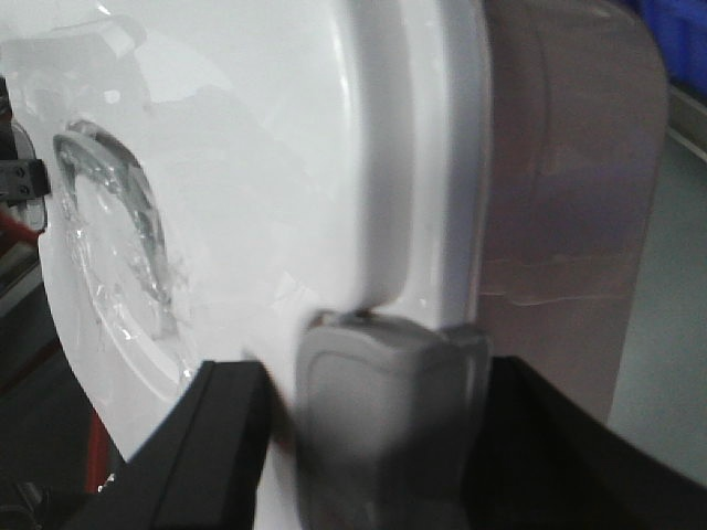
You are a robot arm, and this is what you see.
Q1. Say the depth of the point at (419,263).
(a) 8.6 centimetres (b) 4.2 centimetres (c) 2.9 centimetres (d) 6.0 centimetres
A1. a

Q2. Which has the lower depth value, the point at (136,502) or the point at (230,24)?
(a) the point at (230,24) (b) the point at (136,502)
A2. b

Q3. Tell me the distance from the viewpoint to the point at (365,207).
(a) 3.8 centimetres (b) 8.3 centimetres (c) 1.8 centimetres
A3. b

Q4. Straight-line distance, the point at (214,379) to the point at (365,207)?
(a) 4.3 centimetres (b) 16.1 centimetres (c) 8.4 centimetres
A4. a

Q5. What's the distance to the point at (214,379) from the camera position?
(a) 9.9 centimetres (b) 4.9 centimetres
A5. a

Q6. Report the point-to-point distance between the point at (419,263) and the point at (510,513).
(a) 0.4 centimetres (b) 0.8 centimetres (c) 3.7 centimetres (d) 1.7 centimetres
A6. c

